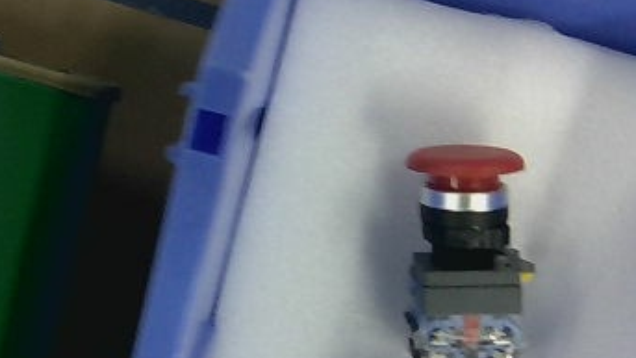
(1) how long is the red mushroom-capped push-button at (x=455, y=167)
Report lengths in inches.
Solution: 1.5 in
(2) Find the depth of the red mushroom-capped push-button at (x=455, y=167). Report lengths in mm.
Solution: 277 mm
